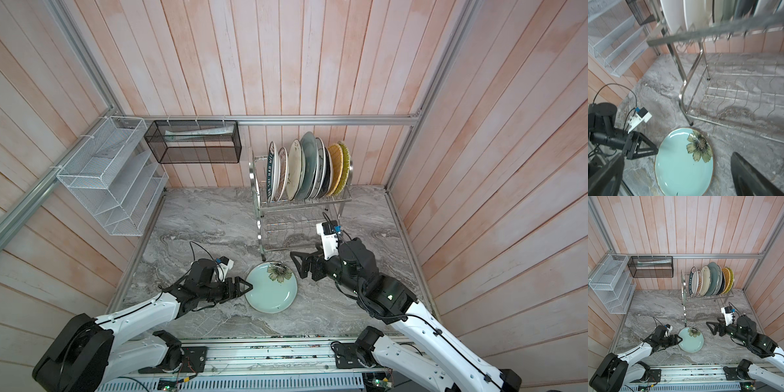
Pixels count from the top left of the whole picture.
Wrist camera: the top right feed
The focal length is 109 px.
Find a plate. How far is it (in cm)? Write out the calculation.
Pixel: (683, 166)
Opposite edges: (654, 161), (714, 161)
Size in the image = 714 - 654 = 60 px
Real size ~ 20.5 cm
Distance from the camera = focal length * real size / size in the image = 109 * 20.5 / 60 = 37.2 cm
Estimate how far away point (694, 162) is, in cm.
35.4
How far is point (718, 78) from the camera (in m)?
0.534
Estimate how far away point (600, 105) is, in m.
0.318
